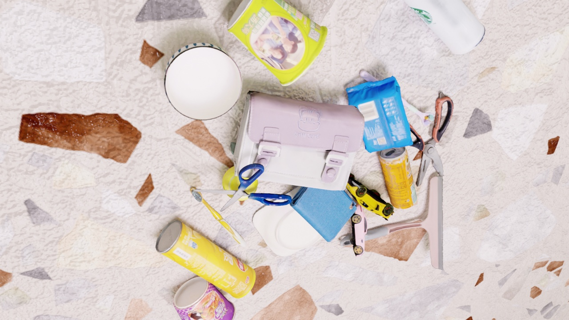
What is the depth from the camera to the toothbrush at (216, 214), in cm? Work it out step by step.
Edges: (191, 187), (244, 246)
Physical span across the line of sight ≈ 15.7 cm
Span in the image = √((244 - 191)² + (246 - 187)²) = 79 px
Focal length ≈ 410 px
Depth = focal length · physical span / span in the image = 410 · 15.7 / 79 = 81.5 cm
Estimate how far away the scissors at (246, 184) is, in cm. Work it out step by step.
Edges: (192, 190), (291, 200)
Physical span across the line of sight ≈ 17.1 cm
Span in the image = √((291 - 192)² + (200 - 190)²) = 100 px
Depth = focal length · physical span / span in the image = 410 · 17.1 / 100 = 70.1 cm
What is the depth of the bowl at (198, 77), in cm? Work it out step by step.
Edges: (163, 81), (242, 81)
Physical span across the line of sight ≈ 12.1 cm
Span in the image = 242 - 163 = 79 px
Depth = focal length · physical span / span in the image = 410 · 12.1 / 79 = 62.8 cm
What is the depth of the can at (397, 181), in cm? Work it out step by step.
Edges: (390, 148), (405, 208)
Physical span across the line of sight ≈ 13.2 cm
Span in the image = √((405 - 390)² + (208 - 148)²) = 62 px
Depth = focal length · physical span / span in the image = 410 · 13.2 / 62 = 87.3 cm
